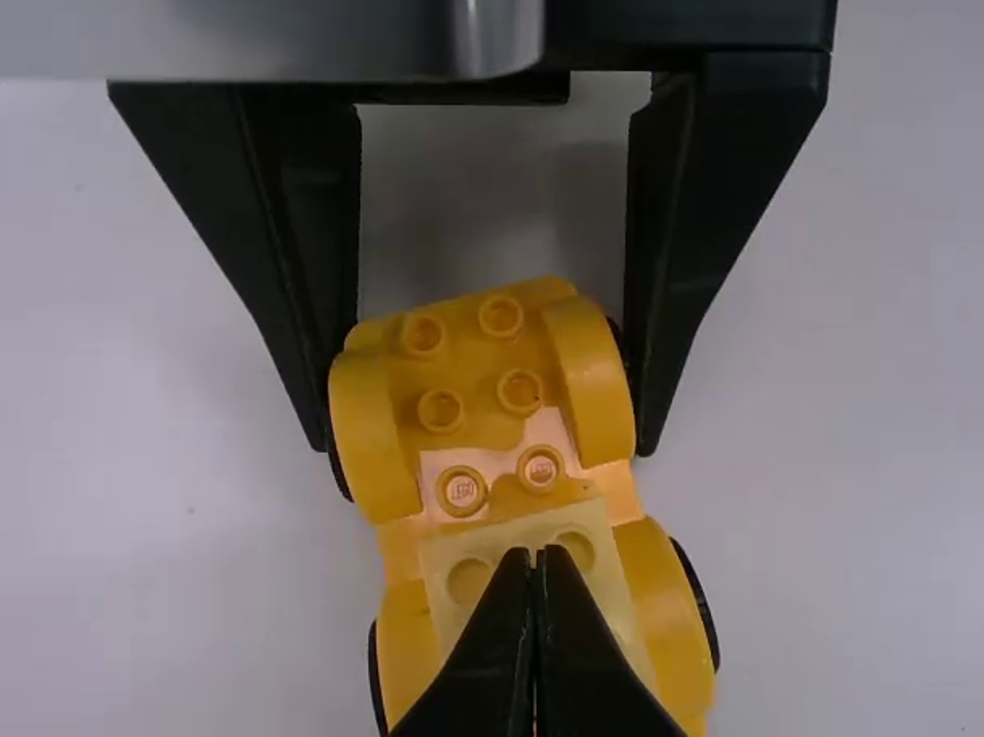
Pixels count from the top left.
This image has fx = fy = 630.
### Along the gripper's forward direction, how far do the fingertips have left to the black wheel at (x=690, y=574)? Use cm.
roughly 1.6 cm

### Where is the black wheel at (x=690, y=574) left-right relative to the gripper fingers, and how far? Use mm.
29 mm right

